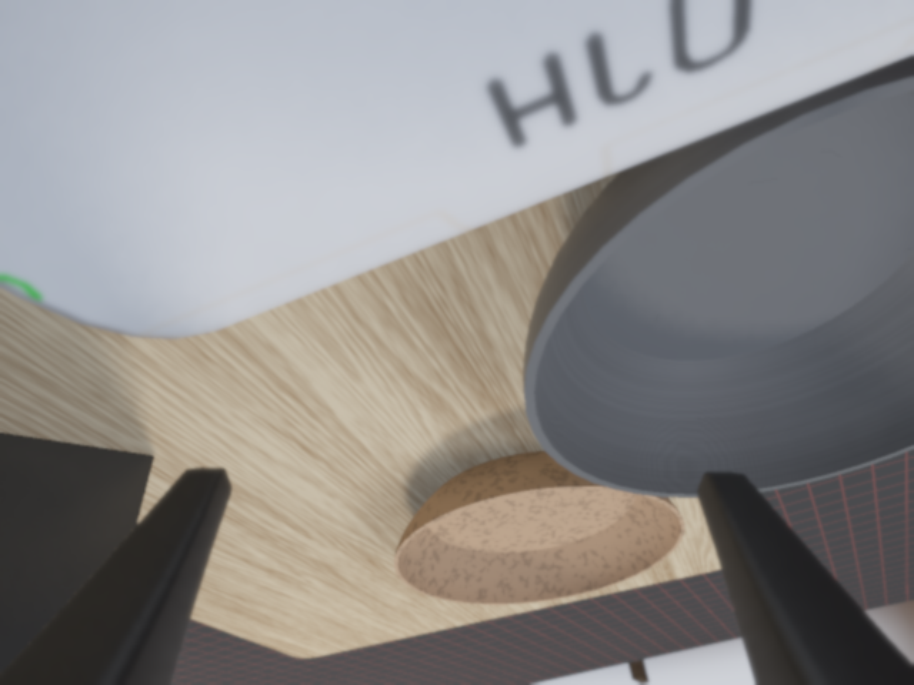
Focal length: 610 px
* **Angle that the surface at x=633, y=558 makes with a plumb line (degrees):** 25
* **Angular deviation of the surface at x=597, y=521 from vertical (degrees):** 90
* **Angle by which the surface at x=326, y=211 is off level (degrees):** 17
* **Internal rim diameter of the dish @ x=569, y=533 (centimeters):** 11.3
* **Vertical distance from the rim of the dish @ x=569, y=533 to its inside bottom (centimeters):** 2.0
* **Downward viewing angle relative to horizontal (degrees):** 41
